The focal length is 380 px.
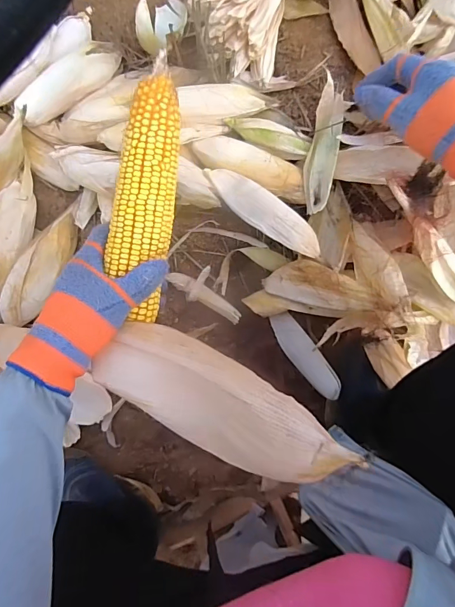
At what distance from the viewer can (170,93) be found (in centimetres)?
29.7

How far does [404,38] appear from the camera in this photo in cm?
66.6

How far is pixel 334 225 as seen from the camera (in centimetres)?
68.7

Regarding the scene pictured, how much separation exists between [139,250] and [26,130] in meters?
0.54

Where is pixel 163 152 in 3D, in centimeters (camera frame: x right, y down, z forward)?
(-5.4, -12.8, 30.2)

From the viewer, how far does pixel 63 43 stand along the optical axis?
0.63 meters

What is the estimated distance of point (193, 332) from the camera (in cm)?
71.6

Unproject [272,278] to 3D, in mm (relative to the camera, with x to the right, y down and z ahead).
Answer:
(79, -49, 678)

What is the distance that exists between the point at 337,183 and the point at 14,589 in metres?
0.68

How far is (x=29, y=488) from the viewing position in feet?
0.89

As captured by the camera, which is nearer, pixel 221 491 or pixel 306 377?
pixel 221 491

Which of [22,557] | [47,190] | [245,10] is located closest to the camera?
[22,557]

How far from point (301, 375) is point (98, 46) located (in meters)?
0.70

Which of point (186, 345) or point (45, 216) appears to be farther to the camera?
point (45, 216)

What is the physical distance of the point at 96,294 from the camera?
0.30m

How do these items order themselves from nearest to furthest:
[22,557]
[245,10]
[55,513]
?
[22,557]
[55,513]
[245,10]

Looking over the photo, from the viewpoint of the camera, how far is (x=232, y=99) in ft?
2.05

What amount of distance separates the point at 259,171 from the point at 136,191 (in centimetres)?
38.9

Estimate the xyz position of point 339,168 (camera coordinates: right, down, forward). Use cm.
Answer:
(19.6, -23.8, 65.4)

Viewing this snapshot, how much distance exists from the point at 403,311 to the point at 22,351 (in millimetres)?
514

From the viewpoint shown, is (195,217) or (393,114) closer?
(393,114)

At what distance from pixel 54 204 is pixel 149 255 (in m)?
0.50

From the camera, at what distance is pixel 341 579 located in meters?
0.23
